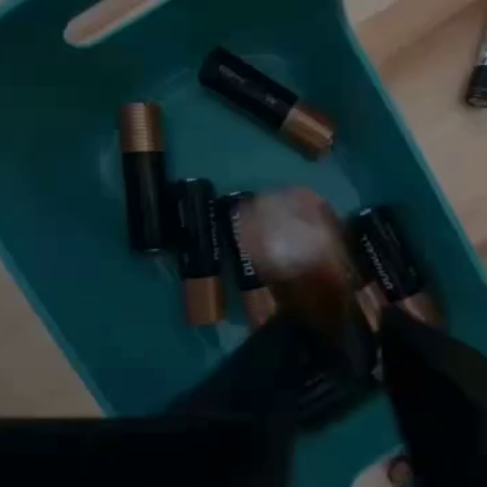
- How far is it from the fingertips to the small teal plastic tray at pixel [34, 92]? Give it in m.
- About 0.101 m from the small teal plastic tray at pixel [34, 92].
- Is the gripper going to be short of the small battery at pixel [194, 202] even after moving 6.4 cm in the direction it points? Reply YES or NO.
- NO.
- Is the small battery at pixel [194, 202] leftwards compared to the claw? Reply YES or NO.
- YES.
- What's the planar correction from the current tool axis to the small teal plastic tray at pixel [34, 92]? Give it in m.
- Aligning the claw with the small teal plastic tray at pixel [34, 92] in the tool frame takes 0.080 m to the left and 0.055 m up.
